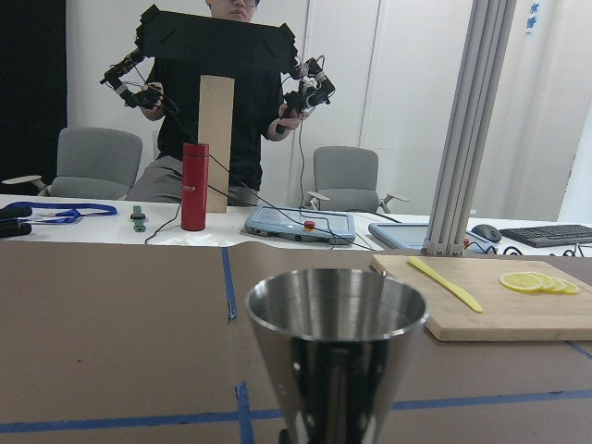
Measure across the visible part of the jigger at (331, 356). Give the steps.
Actual span ≈ 3.7 cm
Endpoints: (263, 356), (409, 356)
Apparent span = 409 − 263 = 146 px
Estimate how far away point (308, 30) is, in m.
2.446
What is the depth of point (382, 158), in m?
2.765
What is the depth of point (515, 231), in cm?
138.7
